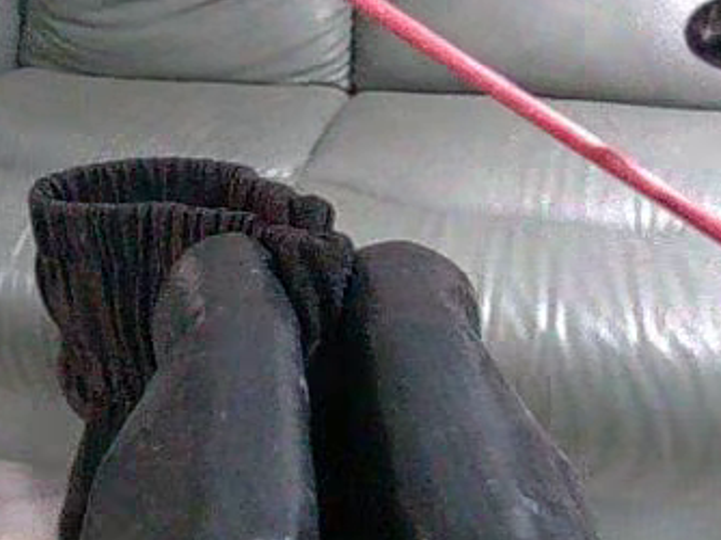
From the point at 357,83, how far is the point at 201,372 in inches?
44.24

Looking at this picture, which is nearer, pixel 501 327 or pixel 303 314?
pixel 303 314

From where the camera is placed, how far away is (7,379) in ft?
2.816

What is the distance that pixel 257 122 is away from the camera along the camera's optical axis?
1.027 m

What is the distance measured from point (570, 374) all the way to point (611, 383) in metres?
0.031

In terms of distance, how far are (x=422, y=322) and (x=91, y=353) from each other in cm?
6.3

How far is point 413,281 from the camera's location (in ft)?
0.284

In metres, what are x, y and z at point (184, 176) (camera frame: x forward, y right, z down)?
(0.132, -0.027, -0.014)

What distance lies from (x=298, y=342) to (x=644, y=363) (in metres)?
0.690

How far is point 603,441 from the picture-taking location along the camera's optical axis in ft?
2.421

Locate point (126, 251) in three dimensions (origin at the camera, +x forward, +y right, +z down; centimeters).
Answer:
(11.7, -3.2, -0.2)

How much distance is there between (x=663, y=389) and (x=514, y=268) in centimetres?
15.4

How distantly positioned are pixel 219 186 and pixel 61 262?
0.085 ft

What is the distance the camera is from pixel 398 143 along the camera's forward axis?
3.243 ft

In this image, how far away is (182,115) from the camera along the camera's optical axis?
104.1 cm

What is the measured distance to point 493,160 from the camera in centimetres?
95.2

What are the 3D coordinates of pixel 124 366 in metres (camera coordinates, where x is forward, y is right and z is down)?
(0.122, -0.034, 0.014)

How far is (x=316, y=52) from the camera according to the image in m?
1.144

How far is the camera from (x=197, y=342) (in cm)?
7.2
